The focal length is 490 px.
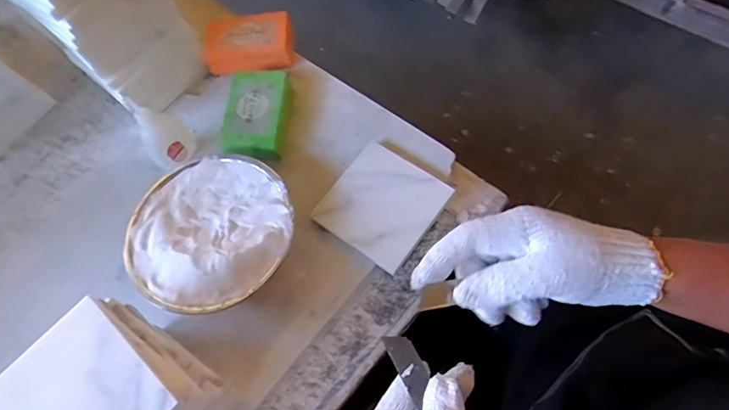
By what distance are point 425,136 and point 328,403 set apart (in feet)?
0.887

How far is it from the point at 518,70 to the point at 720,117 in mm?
617

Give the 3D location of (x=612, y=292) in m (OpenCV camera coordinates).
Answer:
(0.165, 0.058, 0.323)

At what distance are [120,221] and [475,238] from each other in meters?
0.377

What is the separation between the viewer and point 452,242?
33.4 cm

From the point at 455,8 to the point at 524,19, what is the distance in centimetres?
28.2

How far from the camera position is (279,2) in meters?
1.789

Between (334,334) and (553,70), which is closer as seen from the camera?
(334,334)

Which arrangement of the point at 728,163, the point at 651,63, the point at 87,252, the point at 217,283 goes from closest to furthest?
the point at 217,283 < the point at 87,252 < the point at 728,163 < the point at 651,63

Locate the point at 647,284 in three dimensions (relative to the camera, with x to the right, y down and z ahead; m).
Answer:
(0.189, 0.053, 0.323)

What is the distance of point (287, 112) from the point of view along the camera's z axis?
0.536 meters

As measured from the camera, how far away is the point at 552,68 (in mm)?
1588

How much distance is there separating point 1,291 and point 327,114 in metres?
0.369

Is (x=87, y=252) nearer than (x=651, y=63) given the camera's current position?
Yes

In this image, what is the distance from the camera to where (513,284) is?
0.317m

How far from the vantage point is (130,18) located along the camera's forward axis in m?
0.474

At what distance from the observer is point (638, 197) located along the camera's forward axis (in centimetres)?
139.2

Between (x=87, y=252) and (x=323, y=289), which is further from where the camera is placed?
(x=87, y=252)

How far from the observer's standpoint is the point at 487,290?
1.060 ft

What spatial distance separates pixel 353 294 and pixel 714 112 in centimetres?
151.5

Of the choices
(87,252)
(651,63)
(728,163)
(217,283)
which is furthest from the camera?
(651,63)

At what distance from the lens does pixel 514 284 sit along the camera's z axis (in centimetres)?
31.6

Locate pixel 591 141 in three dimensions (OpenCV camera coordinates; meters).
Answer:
(0.649, -0.182, 1.386)
